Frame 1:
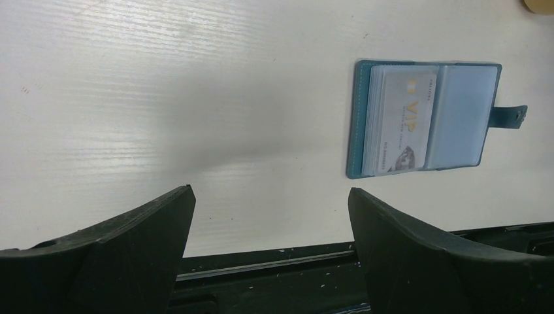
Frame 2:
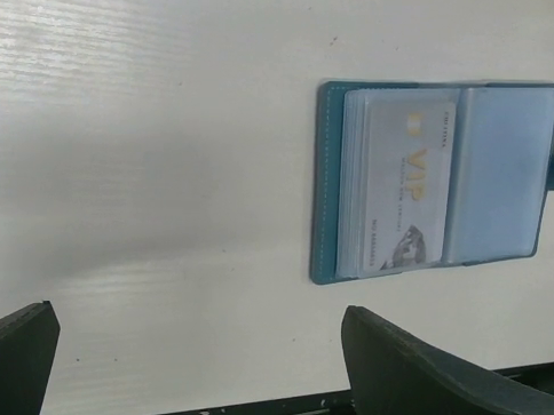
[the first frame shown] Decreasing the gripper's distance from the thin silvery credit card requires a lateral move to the right.
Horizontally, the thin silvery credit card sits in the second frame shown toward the right.
